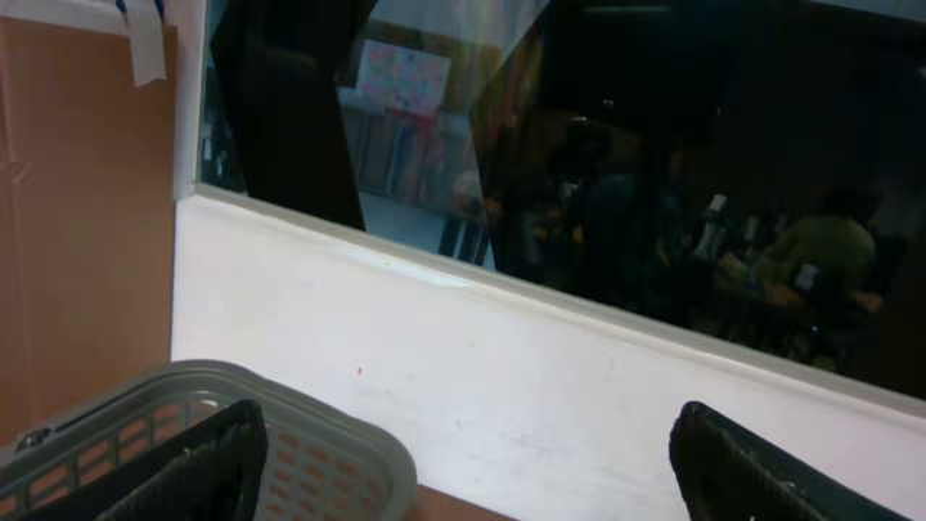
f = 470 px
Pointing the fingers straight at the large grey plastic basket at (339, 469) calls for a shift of 12.8 centimetres to the left and 32.4 centimetres down.
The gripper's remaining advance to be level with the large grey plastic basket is 26.0 centimetres.
